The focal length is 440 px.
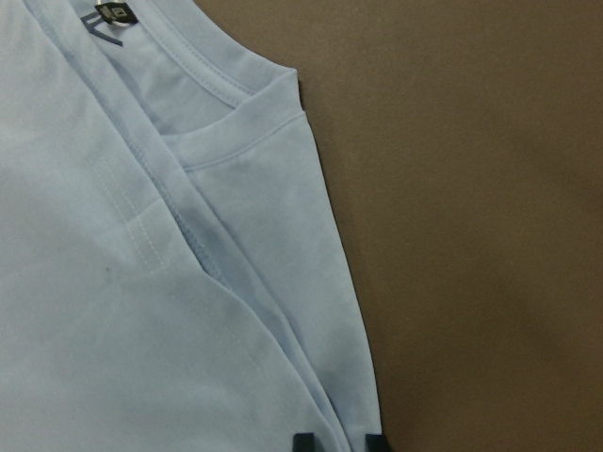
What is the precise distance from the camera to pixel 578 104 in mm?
153

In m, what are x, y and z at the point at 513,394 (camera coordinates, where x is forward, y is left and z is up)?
(0.147, -0.071, -0.057)

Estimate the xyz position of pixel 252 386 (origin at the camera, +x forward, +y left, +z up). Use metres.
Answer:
(0.168, 0.019, -0.062)

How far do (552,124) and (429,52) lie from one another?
0.173 ft

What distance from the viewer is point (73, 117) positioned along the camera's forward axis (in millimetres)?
208

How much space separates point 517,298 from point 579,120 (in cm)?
6.6

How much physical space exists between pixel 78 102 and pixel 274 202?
0.112 meters

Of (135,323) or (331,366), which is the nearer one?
(331,366)

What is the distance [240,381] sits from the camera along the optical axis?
17.0 cm

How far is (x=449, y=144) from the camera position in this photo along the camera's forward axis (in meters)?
0.163

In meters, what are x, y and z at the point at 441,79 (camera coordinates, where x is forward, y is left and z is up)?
(0.167, -0.053, 0.056)

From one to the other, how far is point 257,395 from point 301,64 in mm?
135

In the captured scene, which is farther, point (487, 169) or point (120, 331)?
point (120, 331)

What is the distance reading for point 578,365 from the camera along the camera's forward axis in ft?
0.469

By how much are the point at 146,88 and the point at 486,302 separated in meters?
0.171

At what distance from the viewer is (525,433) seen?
14.4 cm

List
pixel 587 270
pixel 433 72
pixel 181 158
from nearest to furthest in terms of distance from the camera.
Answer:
pixel 587 270
pixel 433 72
pixel 181 158

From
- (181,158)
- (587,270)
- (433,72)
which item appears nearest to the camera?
(587,270)

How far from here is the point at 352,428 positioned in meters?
0.155

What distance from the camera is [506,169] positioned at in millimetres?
156

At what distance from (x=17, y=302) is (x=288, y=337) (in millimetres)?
134

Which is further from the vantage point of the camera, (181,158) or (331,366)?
(181,158)

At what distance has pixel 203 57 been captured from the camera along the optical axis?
19.7 centimetres
